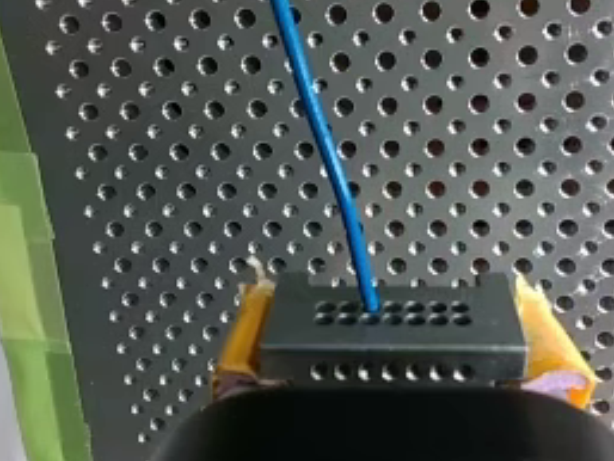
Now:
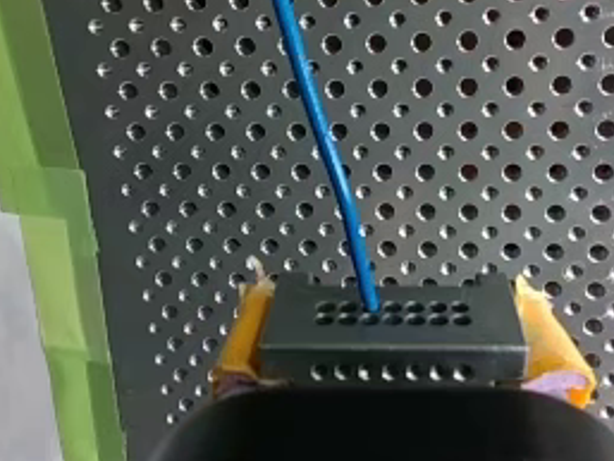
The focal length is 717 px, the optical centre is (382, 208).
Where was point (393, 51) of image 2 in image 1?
[354, 22]
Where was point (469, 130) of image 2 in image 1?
[434, 104]
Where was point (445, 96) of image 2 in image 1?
[409, 69]
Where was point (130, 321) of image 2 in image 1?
[89, 309]
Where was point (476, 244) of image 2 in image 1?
[445, 222]
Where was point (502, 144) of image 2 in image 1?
[469, 118]
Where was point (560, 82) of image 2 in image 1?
[526, 53]
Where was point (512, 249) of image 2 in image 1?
[481, 226]
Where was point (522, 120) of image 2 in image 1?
[488, 93]
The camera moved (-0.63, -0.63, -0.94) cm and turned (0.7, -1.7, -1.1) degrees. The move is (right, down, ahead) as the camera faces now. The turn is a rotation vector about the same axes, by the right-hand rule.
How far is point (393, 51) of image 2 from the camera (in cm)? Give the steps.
In image 1: (354, 22)
Lens distortion: small
Without the rotation = (354, 22) rotated by (-0.7, 1.7, 1.1) degrees = (379, 31)
Parallax in y = 31 - 51 = -20 px
Pixels from centre = 31 - 208 = -177 px
Depth = (focal length * move down - pixels from centre * move ahead) / parallax = (717 * (-0.63) - (-177) * (-0.94)) / (-20) = (-451.71 - 166.38) / (-20) = -618.09 / (-20) = 30.9 cm
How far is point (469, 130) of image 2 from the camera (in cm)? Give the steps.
In image 1: (434, 104)
Lens distortion: small
Without the rotation = (434, 104) rotated by (-0.7, 1.7, 1.1) degrees = (457, 114)
Parallax in y = 114 - 130 = -16 px
Pixels from centre = 114 - 208 = -94 px
Depth = (focal length * move down - pixels from centre * move ahead) / parallax = (717 * (-0.63) - (-94) * (-0.94)) / (-16) = (-451.71 - 88.36) / (-16) = -540.07 / (-16) = 33.8 cm
